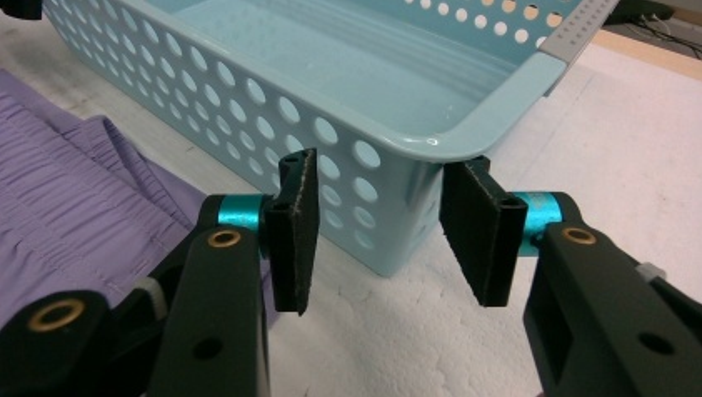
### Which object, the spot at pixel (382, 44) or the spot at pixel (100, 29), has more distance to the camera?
The spot at pixel (382, 44)

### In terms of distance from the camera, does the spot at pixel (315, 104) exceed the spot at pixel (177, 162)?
No

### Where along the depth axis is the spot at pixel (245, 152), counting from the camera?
6.3 inches

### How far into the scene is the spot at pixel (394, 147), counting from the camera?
3.2 inches

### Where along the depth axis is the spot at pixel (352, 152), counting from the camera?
3.8 inches

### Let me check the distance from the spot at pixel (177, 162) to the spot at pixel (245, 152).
2.1 inches

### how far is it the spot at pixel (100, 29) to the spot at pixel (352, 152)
6.5 inches

